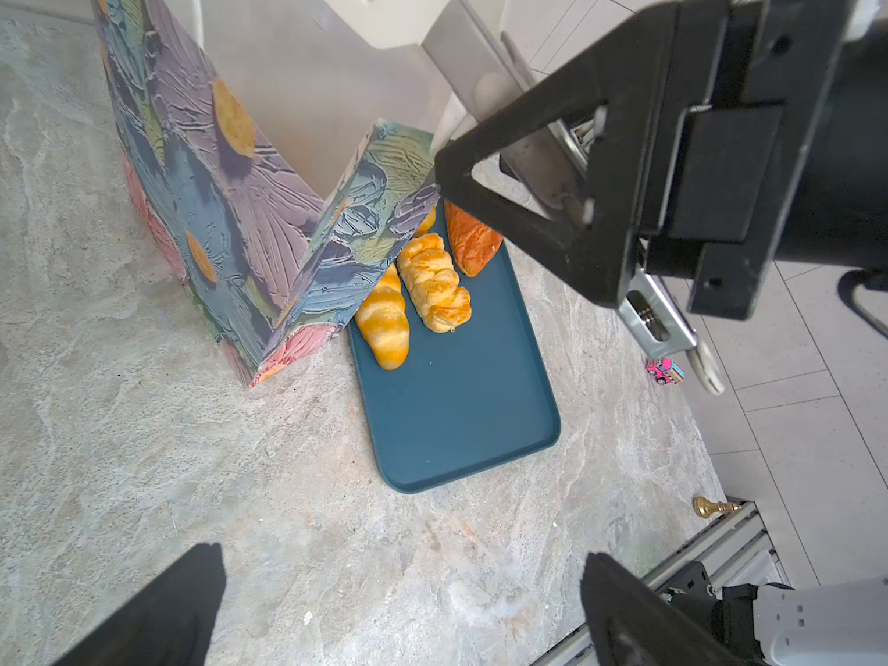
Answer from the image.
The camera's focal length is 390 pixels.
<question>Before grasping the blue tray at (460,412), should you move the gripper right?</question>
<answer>Yes.</answer>
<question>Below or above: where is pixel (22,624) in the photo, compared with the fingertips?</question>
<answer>Below.</answer>
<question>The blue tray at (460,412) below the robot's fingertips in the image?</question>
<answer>No.</answer>
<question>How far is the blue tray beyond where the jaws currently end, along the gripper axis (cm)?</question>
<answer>31.7</answer>
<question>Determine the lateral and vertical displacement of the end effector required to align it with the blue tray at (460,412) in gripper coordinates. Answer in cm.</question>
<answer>right: 7.0; down: 19.5</answer>
